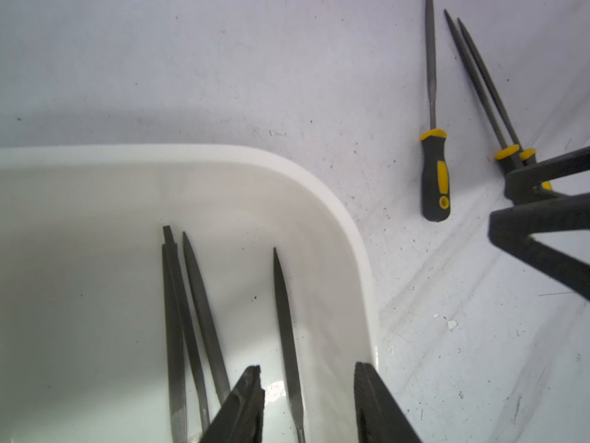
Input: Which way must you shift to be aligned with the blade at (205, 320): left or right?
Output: That's left.
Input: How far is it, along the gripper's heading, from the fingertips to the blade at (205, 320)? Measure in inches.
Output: Approx. 1.5 in.
